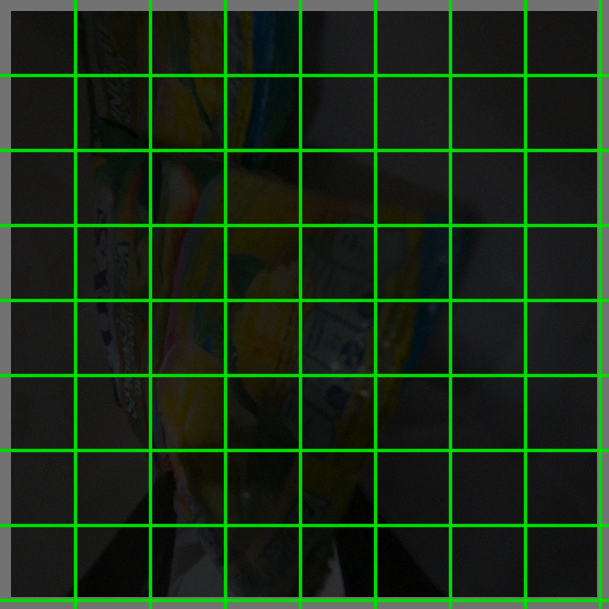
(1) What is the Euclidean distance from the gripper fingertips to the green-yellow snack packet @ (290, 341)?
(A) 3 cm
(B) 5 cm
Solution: B
